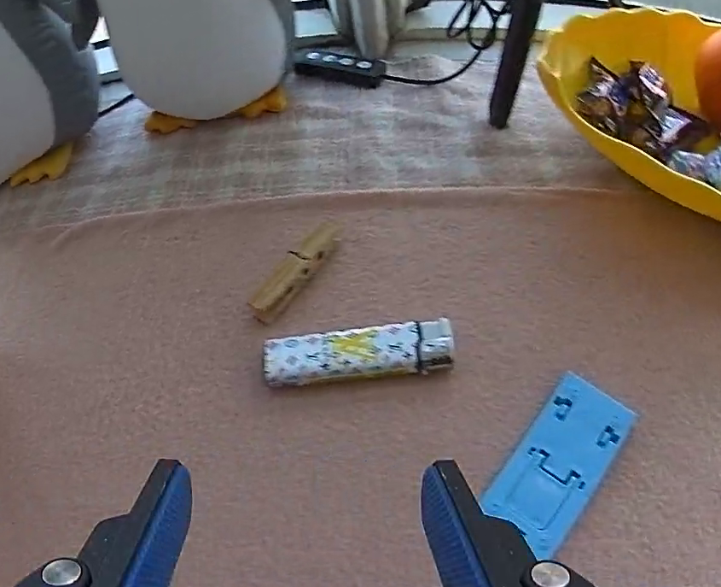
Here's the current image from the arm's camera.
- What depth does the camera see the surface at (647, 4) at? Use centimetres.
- Close to 36.5 cm.
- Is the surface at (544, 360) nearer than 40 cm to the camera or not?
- yes
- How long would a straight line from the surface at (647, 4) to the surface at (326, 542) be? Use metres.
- Roughly 0.478 m in a straight line.
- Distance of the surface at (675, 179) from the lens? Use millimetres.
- 217 mm or so.
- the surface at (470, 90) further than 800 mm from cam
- no
